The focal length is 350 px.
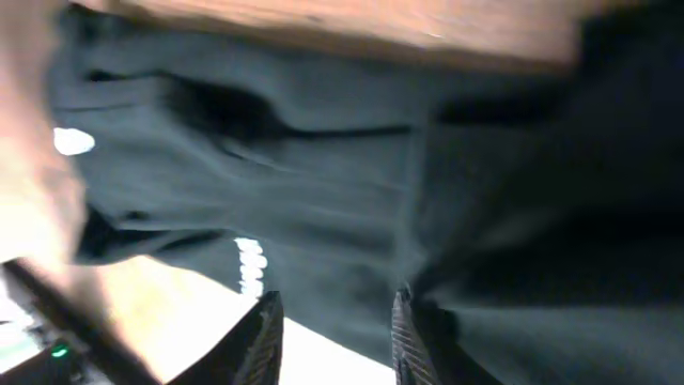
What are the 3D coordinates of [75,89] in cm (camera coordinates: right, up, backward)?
(-15.5, 6.0, -20.2)

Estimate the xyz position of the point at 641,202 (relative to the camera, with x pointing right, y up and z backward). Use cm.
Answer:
(9.7, -0.4, -10.9)

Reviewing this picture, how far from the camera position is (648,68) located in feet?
0.339

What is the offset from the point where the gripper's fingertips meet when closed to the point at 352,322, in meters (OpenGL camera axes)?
(0.007, -0.033, -0.084)

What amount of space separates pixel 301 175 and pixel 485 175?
0.236 ft

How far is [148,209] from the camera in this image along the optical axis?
0.213m

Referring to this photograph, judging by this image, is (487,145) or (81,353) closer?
(487,145)

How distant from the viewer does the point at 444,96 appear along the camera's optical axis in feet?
0.412

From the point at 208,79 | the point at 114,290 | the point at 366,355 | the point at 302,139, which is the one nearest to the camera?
the point at 302,139

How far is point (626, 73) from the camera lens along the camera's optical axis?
0.106 meters

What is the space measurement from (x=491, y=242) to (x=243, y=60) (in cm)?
12.9

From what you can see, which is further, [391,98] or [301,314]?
[301,314]

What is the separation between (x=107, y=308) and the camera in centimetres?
37.4

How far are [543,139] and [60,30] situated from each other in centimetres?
27.4

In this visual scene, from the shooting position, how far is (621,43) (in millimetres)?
107

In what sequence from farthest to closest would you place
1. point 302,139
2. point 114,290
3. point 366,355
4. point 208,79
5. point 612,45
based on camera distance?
point 114,290, point 366,355, point 208,79, point 302,139, point 612,45

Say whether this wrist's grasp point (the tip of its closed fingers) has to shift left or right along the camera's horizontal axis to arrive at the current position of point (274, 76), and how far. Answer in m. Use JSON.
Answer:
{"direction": "left", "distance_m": 0.028}

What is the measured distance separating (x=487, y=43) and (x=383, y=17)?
44mm

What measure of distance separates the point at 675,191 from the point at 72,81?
0.945 ft

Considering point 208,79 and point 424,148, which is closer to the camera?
point 424,148

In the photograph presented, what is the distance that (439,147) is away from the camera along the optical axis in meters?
0.125

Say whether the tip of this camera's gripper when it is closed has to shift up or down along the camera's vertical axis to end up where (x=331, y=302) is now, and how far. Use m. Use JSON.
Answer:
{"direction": "down", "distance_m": 0.023}

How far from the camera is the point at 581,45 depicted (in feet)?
0.377

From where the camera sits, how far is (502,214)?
0.123 meters

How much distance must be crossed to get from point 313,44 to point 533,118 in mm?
102

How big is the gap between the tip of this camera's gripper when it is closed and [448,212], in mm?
59

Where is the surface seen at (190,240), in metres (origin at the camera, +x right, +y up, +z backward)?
(-0.095, -0.032, -0.222)
